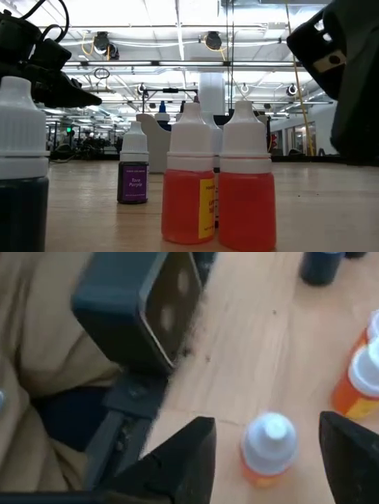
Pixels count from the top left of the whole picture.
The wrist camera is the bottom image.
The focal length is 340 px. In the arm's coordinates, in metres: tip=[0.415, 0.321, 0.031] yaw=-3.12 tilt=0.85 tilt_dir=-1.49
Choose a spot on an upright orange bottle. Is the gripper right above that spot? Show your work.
Upright orange bottle: at (265, 450)
Going straight down, the gripper lands at: (269, 424)
Error right in the image ≈ -0.001 m
Error up in the image ≈ -0.011 m
Image right, in the arm's axes = (cos(yaw), sin(yaw)) = (cos(-3.12), sin(-3.12)) = (-1.000, -0.022)
Image up, in the arm's axes = (-sin(yaw), cos(yaw)) = (0.022, -1.000)
Move = error right × image right + error up × image up = -0.001 × (-1.000, -0.022) + (-0.011) × (0.022, -1.000) = (0.001, 0.011) m
Goal = tip + move = (0.415, 0.321) + (0.001, 0.011) = (0.416, 0.332) m
Distance to move = √(0.001² + 0.011²) = 0.011 m
Lined up (within 0.02 m)? 0.011 < 0.02, so yes
